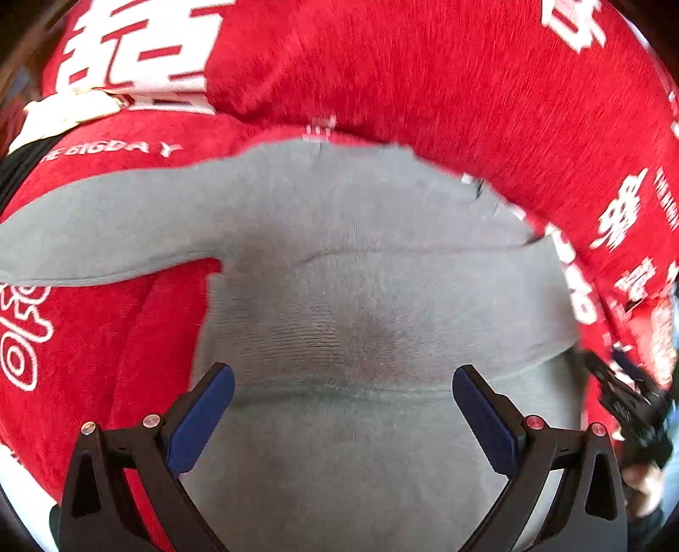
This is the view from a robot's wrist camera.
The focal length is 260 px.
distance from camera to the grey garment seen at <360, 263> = 19.6 centimeters
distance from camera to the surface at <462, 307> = 20.6 centimeters
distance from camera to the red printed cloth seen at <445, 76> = 20.2 centimeters
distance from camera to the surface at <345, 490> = 12.2 centimeters
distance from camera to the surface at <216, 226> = 17.6 centimeters
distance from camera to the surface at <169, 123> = 24.2 centimeters
